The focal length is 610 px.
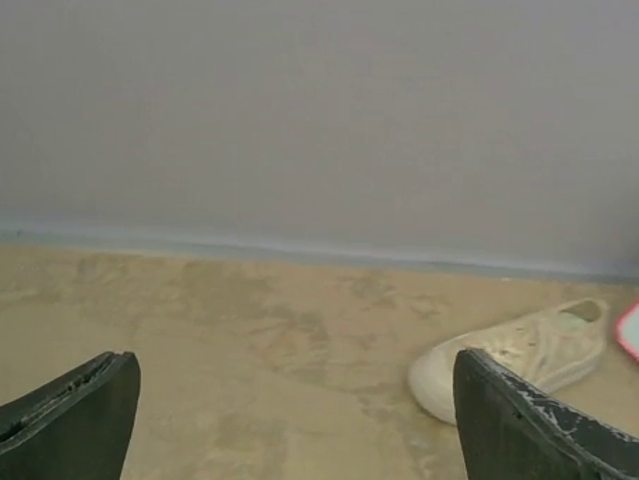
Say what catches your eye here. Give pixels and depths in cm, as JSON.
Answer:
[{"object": "shoe", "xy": [515, 352], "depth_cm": 65.6}]

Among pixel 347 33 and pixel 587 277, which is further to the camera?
pixel 587 277

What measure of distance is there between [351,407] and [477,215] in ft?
0.985

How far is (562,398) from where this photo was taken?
69.7 centimetres

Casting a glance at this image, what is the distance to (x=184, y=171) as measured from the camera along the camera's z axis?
72.1cm

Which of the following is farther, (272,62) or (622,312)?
(622,312)

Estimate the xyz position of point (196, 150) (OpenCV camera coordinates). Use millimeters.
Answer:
(-141, -102, 700)

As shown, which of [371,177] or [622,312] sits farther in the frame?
[622,312]

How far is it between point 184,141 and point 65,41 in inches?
6.12

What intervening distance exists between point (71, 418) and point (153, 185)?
653 millimetres

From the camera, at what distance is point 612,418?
0.688 meters

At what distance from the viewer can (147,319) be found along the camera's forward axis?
2.273 ft

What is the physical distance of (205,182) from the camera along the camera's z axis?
0.733m

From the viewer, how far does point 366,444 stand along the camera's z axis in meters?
0.622

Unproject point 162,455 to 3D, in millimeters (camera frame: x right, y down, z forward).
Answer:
(-153, 210, 583)

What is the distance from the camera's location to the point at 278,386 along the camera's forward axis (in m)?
0.655

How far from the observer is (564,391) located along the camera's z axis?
0.698 metres

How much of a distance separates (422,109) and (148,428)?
0.444 meters
